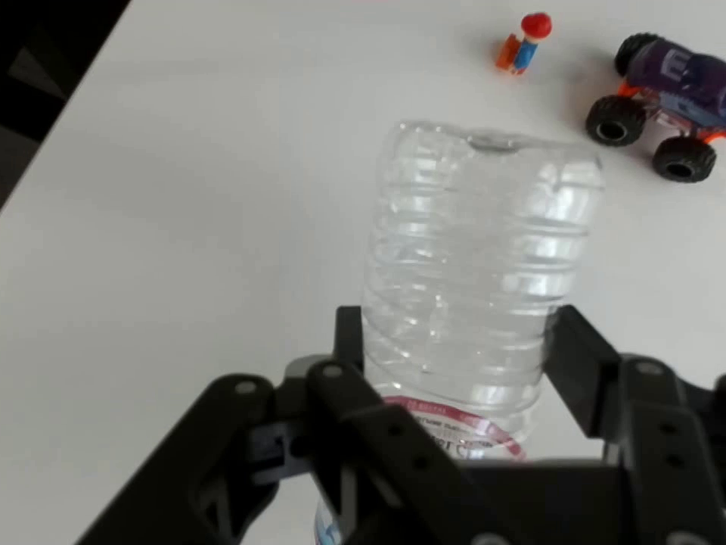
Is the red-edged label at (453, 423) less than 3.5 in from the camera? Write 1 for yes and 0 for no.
0
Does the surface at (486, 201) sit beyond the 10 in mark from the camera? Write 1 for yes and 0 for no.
0
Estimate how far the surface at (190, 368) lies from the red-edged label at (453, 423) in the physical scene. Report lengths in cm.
14.4 cm
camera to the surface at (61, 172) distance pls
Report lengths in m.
0.263 m
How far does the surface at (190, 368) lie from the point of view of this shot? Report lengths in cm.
25.3 cm
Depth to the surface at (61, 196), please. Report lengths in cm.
26.1 cm
